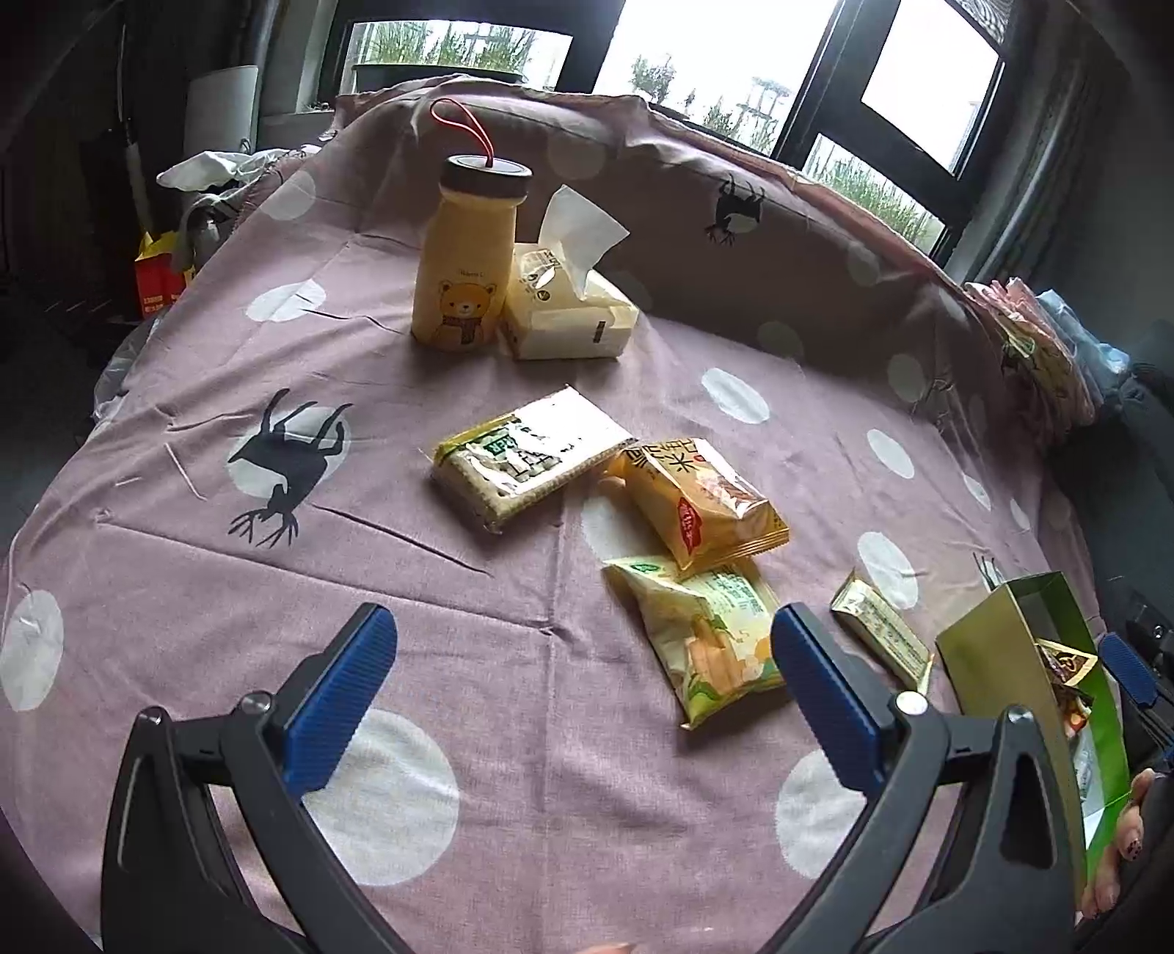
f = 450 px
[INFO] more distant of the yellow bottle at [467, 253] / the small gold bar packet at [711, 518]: The yellow bottle.
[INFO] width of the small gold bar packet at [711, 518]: 7.9 cm.
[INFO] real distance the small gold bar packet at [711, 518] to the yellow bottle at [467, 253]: 22.2 cm.
